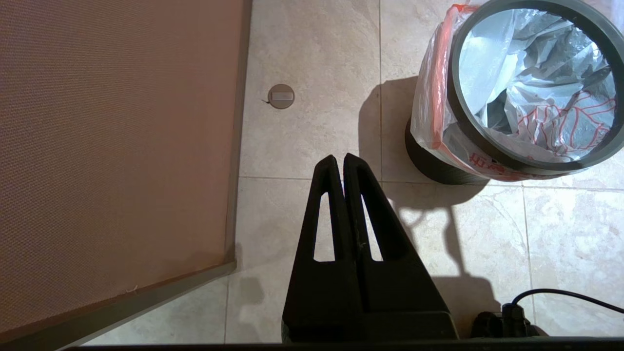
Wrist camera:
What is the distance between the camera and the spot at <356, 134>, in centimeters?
around 68.1 centimeters
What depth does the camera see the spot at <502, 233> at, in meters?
around 0.652 meters
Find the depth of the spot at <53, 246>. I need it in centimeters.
around 22.5 centimeters
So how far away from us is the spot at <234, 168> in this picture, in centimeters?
around 63.8 centimeters
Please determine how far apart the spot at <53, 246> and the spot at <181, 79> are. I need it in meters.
around 0.249 meters
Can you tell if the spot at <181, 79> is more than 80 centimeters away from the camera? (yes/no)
no
